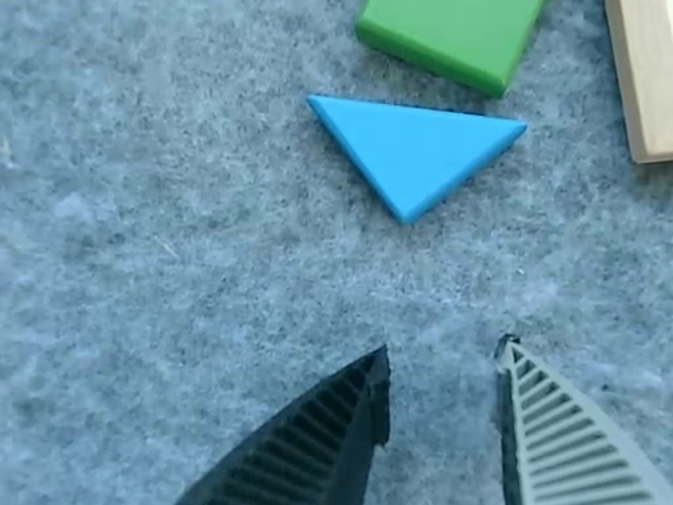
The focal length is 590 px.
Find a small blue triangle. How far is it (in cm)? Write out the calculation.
Location: (413, 153)
Edges: (403, 221), (417, 108)
Size in the image = sqrt((417 - 403)^2 + (221 - 108)^2) = 114 px
Real size ≈ 2.4 cm
Depth = focal length * real size / size in the image = 590 * 2.4 / 114 = 12.4 cm
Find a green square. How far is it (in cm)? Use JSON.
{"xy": [456, 20], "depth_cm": 12.2}
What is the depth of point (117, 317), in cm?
12.7
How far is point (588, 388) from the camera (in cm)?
12.7
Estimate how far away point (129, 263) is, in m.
0.128
